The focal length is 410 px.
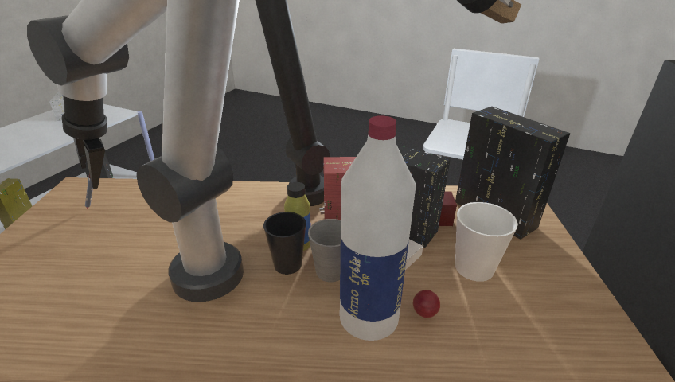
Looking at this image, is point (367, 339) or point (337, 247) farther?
point (337, 247)

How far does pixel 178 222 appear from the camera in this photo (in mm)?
576

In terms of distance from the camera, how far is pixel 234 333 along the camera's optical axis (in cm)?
58.2

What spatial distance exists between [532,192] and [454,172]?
6.848 ft

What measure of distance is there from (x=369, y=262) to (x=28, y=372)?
1.525 feet

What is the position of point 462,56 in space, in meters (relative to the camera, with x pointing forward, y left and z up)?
(2.125, -0.652, 0.698)

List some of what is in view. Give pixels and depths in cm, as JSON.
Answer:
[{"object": "bottle", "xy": [375, 234], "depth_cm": 47.2}, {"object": "cup", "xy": [325, 253], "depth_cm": 62.5}, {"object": "box", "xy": [503, 12], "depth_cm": 91.5}]

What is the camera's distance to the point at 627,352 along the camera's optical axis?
56.0 cm

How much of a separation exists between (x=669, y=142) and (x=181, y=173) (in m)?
0.85

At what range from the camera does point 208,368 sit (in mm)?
535

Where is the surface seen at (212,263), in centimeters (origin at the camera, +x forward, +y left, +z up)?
(62.6, 19.1, -11.0)

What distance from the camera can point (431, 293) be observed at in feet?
1.96

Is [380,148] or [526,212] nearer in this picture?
[380,148]

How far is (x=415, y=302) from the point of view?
59.6 cm

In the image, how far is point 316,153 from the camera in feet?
2.61

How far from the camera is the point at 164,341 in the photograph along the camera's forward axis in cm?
57.1

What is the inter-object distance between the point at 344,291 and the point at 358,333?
6.9 cm

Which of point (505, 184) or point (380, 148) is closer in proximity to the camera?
point (380, 148)
